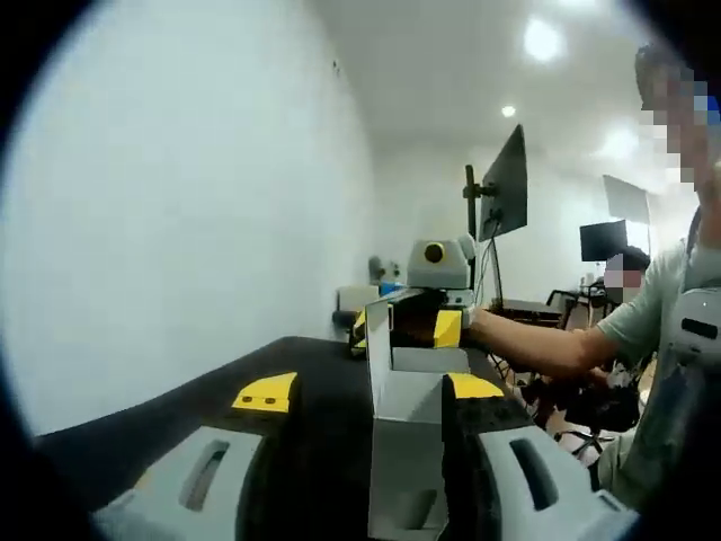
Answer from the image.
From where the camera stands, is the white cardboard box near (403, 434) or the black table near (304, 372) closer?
It looks like the white cardboard box is nearer.

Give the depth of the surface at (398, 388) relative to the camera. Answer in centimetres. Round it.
Looks like 12 cm.

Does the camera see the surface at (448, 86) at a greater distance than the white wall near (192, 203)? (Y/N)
Y

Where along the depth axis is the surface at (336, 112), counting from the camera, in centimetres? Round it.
The camera is 125 cm from the surface at (336, 112).

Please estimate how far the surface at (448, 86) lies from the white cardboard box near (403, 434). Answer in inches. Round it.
It comes to 84 in.

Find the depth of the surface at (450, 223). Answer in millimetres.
Around 2310 mm.

